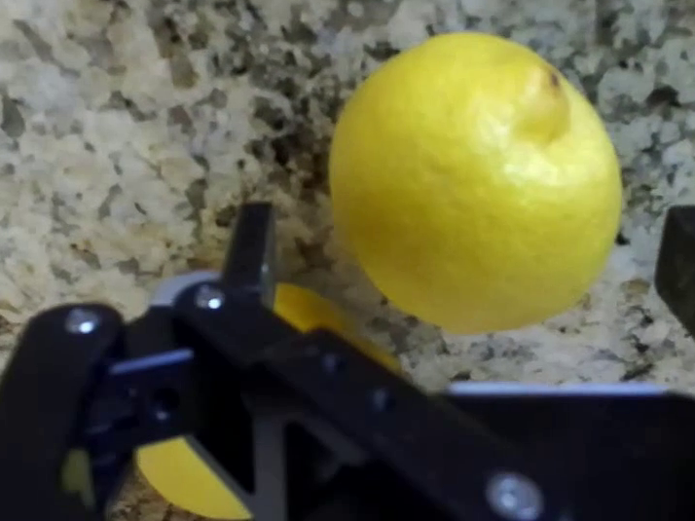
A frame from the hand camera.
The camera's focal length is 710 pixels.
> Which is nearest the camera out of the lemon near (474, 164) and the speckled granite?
The lemon
